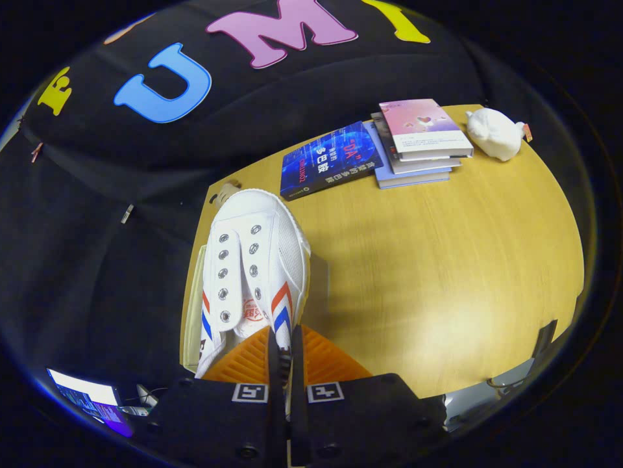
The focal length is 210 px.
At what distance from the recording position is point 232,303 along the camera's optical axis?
128 millimetres

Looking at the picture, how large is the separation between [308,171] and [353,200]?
0.450 ft

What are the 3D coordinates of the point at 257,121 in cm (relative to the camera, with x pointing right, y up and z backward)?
(-17.0, 44.4, -62.0)

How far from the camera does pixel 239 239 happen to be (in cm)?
15.3

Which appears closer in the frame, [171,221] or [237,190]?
[237,190]

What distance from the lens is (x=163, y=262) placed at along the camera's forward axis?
877 millimetres

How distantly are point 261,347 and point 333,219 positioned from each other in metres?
0.396

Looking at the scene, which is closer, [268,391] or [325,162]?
[268,391]

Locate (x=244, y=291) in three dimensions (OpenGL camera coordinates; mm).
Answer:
(-46, -46, -138)

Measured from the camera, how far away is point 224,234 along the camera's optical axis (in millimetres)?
156

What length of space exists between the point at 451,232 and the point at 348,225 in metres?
0.215

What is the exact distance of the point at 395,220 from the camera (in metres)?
0.406

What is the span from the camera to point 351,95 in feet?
1.782

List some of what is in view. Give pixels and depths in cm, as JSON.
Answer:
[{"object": "wooden table", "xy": [439, 259], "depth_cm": 32.9}, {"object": "white shoe", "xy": [254, 259], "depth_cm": 14.1}]

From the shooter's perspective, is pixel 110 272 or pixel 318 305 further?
pixel 110 272

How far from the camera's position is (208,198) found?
840 mm

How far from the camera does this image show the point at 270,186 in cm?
62.7

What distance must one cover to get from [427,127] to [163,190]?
42.12 inches
